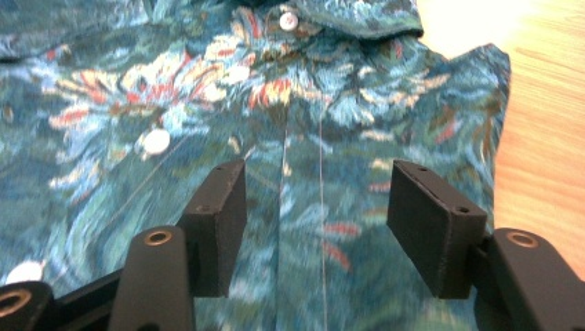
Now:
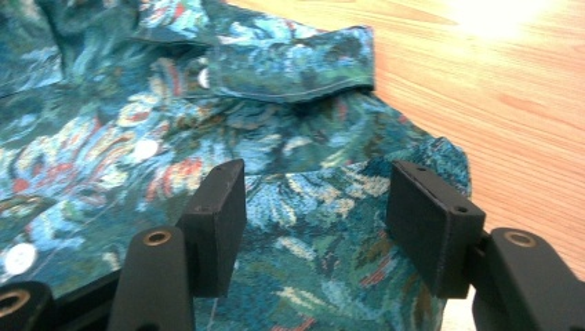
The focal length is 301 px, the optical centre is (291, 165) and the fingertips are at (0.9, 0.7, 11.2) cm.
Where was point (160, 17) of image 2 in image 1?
out of view
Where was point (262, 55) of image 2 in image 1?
[335, 5]
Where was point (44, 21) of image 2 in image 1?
out of view
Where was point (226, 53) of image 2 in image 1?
[306, 1]
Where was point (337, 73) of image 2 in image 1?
[395, 21]
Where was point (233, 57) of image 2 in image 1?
[312, 4]
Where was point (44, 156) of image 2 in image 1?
[145, 79]
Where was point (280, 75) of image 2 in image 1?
[352, 19]
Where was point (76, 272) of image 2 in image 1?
[207, 151]
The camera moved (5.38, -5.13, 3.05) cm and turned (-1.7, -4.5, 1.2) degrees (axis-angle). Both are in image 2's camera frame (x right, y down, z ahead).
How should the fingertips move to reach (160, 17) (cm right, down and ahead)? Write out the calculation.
Same point in image 1: out of view, so can't triangulate
Depth by eye ≈ 18.0 cm
Right of the camera = (x − centre x) × depth / focal length = (160 − 291) × 18.0 / 301 = -7.8 cm
Down from the camera = (y − centre y) × depth / focal length = (17 − 165) × 18.0 / 301 = -8.9 cm
From the fingertips = (right, down, depth) − fingertips = (-7.8, -8.9, 18.0) − (0.9, 0.7, 11.2) = (-8.7, -9.6, 6.8) cm
Would the fingertips close on that exact spot? no
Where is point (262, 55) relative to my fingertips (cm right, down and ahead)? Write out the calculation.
Same point in image 1: (335, 5)
Lens distortion: small
Corrected for the turn = (335, 5) rotated by (1.7, 4.5, -1.2) degrees = (357, -10)
Shift in x = 357 − 262 = 95 px
Pixels from centre = 357 − 291 = 66 px
Depth = (focal length × move right − pixels from centre × move ahead) / shift = (301 × 5.38 − 66 × 3.05) / 95 = (1619.38 − 201.3) / 95 = 1418.08 / 95 = 14.9 cm
Right of the camera = (x − centre x) × depth / focal length = (262 − 291) × 14.9 / 301 = -1.4 cm
Down from the camera = (y − centre y) × depth / focal length = (55 − 165) × 14.9 / 301 = -5.4 cm
From the fingertips = (right, down, depth) − fingertips = (-1.4, -5.4, 14.9) − (0.9, 0.7, 11.2) = (-2.3, -6.1, 3.7) cm
Would the fingertips close on that exact spot? no
